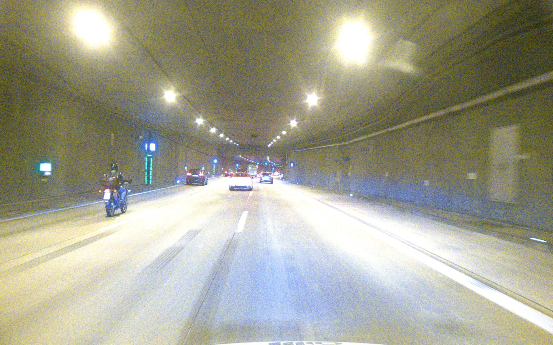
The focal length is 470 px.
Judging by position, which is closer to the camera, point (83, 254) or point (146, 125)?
point (83, 254)

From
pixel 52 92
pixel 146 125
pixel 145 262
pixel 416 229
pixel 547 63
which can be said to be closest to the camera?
pixel 145 262

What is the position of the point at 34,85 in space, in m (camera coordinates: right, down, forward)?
(-9.72, -3.16, 18.34)

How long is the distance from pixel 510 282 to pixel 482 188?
8230 millimetres

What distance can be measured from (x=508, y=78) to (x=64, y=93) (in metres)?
18.5

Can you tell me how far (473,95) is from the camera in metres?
15.3

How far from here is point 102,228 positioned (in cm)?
1237

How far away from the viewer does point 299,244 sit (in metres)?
10.1

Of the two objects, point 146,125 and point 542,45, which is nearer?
point 542,45

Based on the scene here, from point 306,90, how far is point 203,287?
1626 cm

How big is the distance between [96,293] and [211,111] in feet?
76.8

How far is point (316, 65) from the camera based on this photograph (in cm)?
1835

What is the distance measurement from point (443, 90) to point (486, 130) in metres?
3.92

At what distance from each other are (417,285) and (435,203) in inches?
491

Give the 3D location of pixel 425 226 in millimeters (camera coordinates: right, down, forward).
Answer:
(4335, 1620, 13970)

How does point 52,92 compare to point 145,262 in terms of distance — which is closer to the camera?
point 145,262

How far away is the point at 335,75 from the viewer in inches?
763

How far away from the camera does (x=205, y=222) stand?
1425cm

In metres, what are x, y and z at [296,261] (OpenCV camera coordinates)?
(0.27, 1.54, 8.15)

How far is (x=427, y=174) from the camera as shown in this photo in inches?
759

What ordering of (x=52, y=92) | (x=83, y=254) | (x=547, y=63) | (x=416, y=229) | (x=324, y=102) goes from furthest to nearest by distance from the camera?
1. (x=324, y=102)
2. (x=52, y=92)
3. (x=416, y=229)
4. (x=547, y=63)
5. (x=83, y=254)

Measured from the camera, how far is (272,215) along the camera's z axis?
55.4 feet

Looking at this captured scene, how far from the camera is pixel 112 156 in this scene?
29.0 metres
